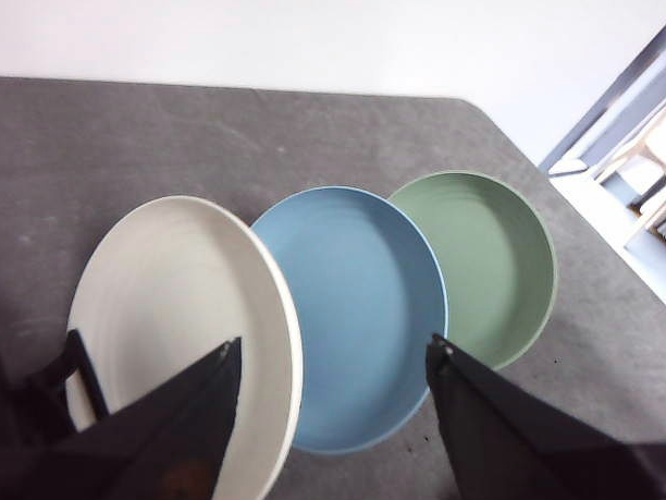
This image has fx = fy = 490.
Is it the case that the yellow plate seen at (181, 339) is closer to the camera than the point at (165, 421)?
Answer: No.
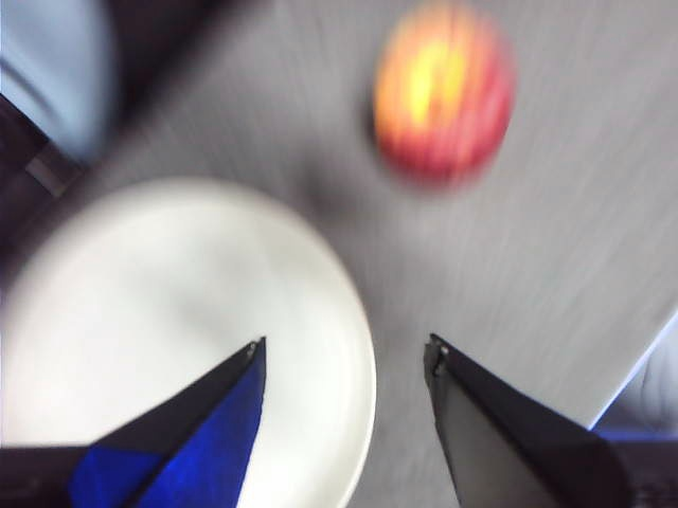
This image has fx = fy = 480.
Is it the case that the apple seen at (445, 94) is closer to the camera than the point at (355, 93)?
Answer: Yes.
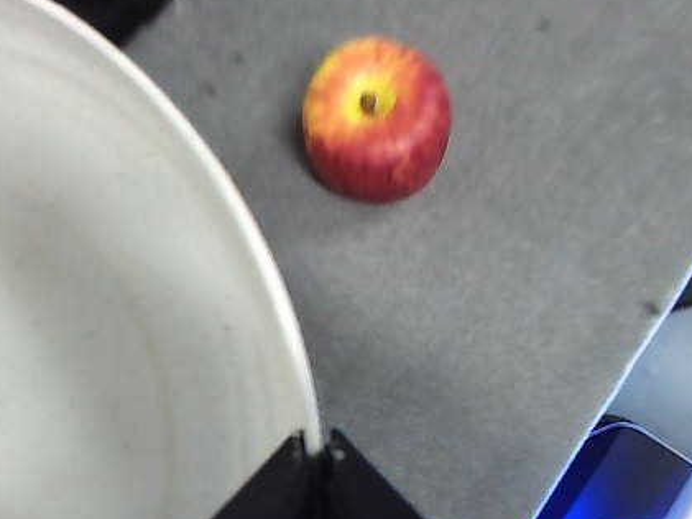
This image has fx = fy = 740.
Is it the case that the point at (413, 148) is closer to the camera than the point at (202, 188)?
Answer: No.
